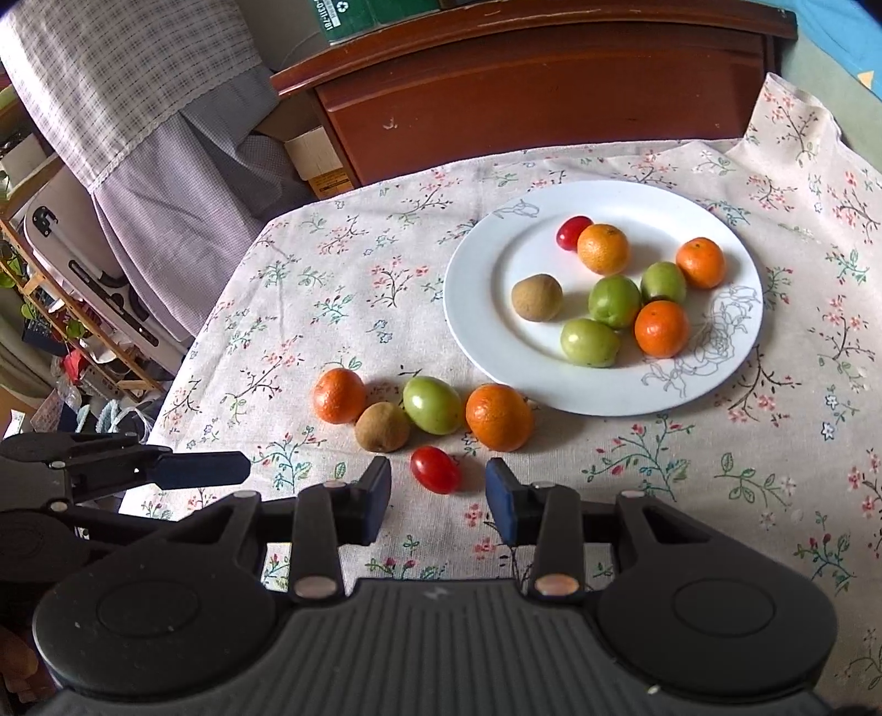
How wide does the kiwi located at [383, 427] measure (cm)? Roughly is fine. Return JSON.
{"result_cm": 3}

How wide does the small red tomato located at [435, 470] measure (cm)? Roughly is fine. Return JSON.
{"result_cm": 2}

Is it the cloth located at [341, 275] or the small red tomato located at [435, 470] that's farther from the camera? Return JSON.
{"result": "cloth"}

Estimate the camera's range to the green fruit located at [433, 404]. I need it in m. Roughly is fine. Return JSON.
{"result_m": 0.20}

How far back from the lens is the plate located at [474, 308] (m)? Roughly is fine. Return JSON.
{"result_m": 0.24}

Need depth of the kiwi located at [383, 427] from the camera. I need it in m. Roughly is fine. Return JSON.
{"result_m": 0.21}

